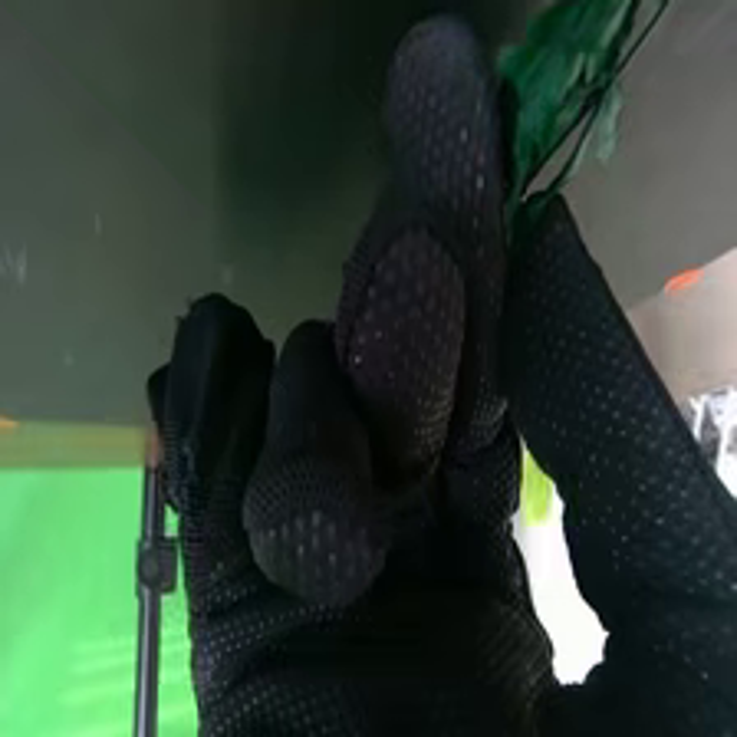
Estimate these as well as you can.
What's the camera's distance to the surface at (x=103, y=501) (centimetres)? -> approx. 99 cm
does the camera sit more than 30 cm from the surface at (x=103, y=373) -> nope
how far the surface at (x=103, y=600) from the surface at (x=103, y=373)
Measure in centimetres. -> approx. 101 cm
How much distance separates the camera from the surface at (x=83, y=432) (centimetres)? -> approx. 25 cm
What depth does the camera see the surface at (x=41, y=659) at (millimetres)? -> approx. 891 mm
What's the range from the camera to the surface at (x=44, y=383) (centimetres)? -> approx. 19 cm
